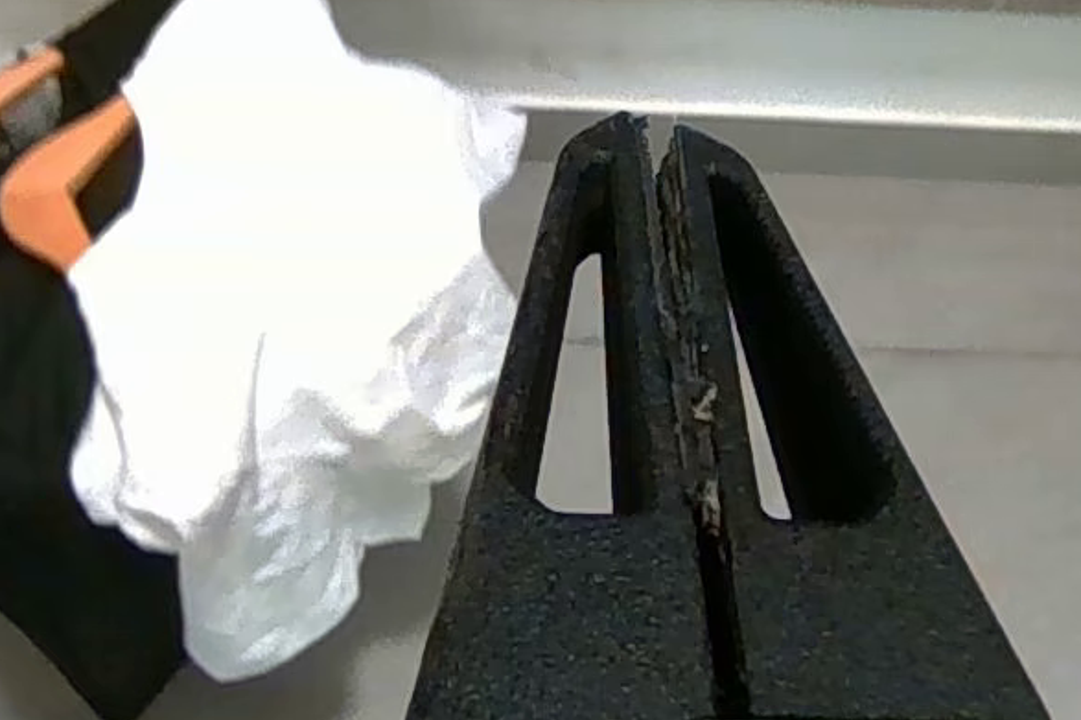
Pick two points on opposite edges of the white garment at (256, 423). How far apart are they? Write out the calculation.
Real size ≈ 36.5 cm
Edges: (192, 654), (358, 56)
Apparent size = √((358 − 192)² + (654 − 56)²) = 621 px
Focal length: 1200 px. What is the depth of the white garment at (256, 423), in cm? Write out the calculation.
Distance from the camera = focal length × real size / apparent size = 1200 × 36.5 / 621 = 70.5 cm
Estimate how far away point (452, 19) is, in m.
1.154
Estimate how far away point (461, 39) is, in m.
1.172
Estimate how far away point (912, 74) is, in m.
1.198
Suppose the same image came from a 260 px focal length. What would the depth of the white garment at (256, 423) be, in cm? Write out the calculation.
Distance from the camera = focal length × real size / apparent size = 260 × 36.5 / 621 = 15.3 cm
